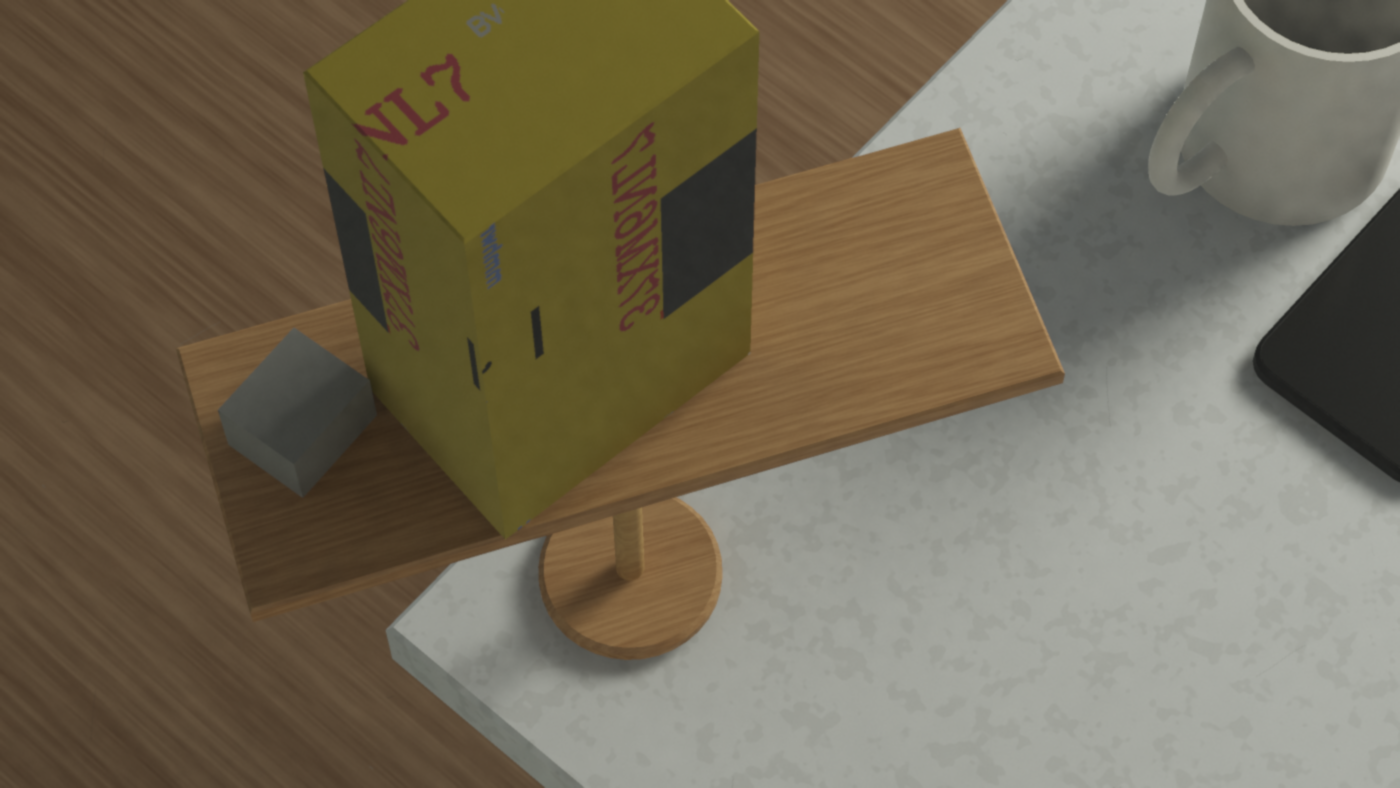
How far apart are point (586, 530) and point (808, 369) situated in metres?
0.170

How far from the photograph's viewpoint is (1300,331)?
3.608ft

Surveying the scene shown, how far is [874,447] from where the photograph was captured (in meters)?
1.089

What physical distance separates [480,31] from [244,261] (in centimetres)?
134.5

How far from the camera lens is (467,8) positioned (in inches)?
30.40

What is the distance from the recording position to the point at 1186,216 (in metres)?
1.130

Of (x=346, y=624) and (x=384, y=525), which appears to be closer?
(x=384, y=525)

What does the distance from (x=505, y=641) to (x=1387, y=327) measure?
0.329 meters

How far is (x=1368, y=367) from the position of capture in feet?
3.587

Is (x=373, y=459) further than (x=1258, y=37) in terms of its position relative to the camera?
No

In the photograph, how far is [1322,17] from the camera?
3.742 ft

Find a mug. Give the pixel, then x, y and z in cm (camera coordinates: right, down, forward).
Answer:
(1285, 108), at (19.9, -9.7, 106.3)

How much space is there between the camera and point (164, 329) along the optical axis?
2.067 m

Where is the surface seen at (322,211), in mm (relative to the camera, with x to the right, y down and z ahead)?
(-255, -123, 2108)

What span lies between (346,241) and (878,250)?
18.2 cm

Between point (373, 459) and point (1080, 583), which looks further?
point (1080, 583)

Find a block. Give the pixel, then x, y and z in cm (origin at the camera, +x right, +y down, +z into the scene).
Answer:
(298, 412), at (-11.4, 0.5, 89.0)

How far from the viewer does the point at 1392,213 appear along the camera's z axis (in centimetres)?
112.1

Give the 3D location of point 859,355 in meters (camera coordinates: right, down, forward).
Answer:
(0.047, -0.011, 0.924)
